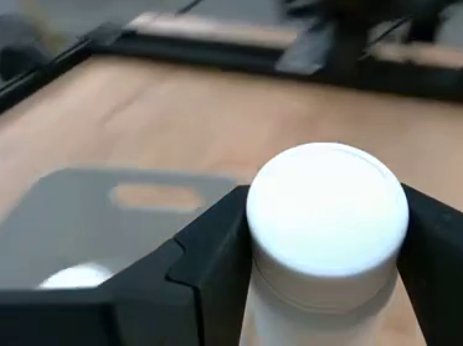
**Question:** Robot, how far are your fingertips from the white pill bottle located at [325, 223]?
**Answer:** About 1.1 inches.

